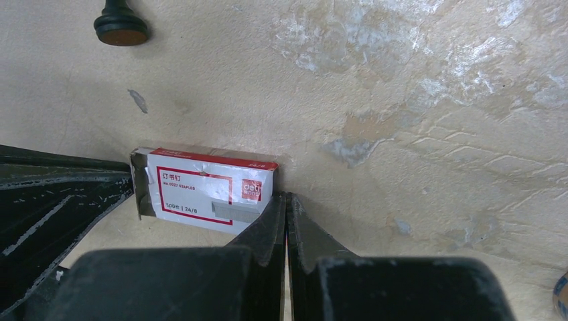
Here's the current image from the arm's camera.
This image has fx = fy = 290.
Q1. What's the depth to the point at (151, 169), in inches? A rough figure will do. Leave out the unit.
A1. 6

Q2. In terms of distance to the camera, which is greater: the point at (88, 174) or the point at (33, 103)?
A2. point at (33, 103)

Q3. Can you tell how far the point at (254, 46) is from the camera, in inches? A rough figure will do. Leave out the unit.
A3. 5

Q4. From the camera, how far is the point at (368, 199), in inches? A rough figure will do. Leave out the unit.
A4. 6

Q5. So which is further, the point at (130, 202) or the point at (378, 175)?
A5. point at (130, 202)

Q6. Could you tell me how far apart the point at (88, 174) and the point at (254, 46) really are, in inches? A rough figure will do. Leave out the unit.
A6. 4

